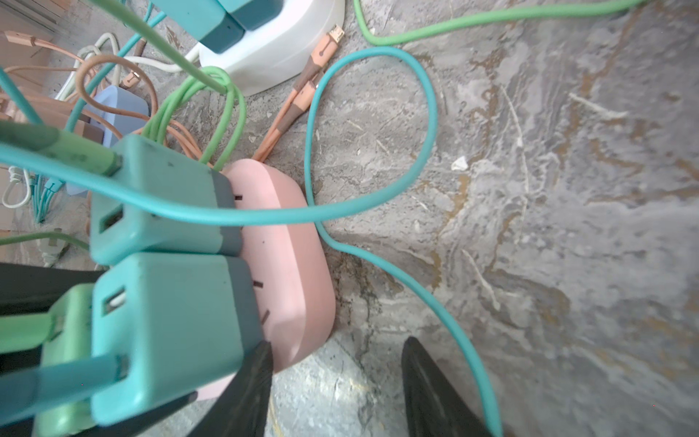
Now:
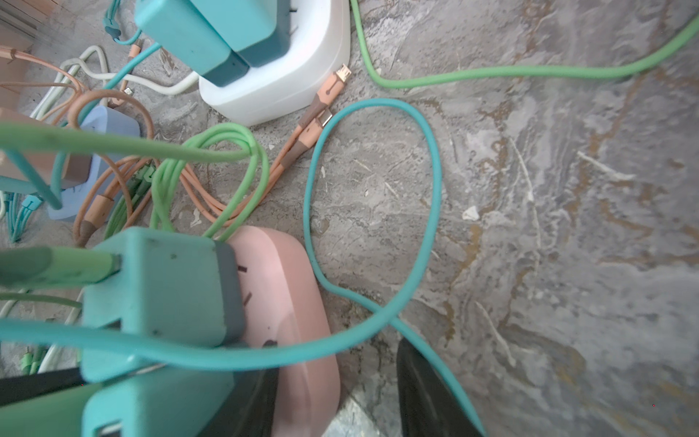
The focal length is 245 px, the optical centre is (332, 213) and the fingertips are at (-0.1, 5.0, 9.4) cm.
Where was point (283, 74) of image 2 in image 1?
[277, 35]
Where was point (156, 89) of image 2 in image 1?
[163, 68]
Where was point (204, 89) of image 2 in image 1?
[203, 57]
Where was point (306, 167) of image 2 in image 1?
[302, 131]
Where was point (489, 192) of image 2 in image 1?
[478, 141]
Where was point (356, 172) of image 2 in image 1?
[349, 132]
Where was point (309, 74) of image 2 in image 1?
[303, 34]
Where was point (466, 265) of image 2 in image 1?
[454, 214]
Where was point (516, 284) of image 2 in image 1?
[503, 229]
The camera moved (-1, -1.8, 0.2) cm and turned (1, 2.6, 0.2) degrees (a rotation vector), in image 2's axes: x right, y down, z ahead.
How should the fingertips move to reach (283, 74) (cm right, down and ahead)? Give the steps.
Same point in image 1: (277, 35)
Lens distortion: small
With the camera's turn undone = (277, 35) rotated by (-1, -2.6, -0.2) degrees = (265, 40)
Shift in y = 40 - 74 = -34 px
Pixels from centre = 40 - 213 = -173 px
Depth = (focal length × move down - pixels from centre × move ahead) / shift = (245 × (-1.8) - (-173) × 0.2) / (-34) = (-441 - (-34.6)) / (-34) = -406.4 / (-34) = 12.0 cm
Right of the camera ≈ -2.4 cm
Down from the camera ≈ -6.4 cm
From the fingertips = (right, down, depth) - fingertips = (-2.4, -6.4, 12.0) - (-0.1, 5.0, 9.4) = (-2.3, -11.4, 2.6) cm
If I closed now, would that point be between the fingertips? no
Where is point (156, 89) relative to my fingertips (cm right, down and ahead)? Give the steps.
Same point in image 1: (163, 68)
Lens distortion: small, but non-square pixels can throw off triangulation
Depth ≈ 22.5 cm
Right of the camera ≈ -16.1 cm
Down from the camera ≈ -10.7 cm
From the fingertips = (right, down, depth) - fingertips = (-16.1, -10.7, 22.5) - (-0.1, 5.0, 9.4) = (-16.0, -15.7, 13.1) cm
If I closed now, would that point be between the fingertips? no
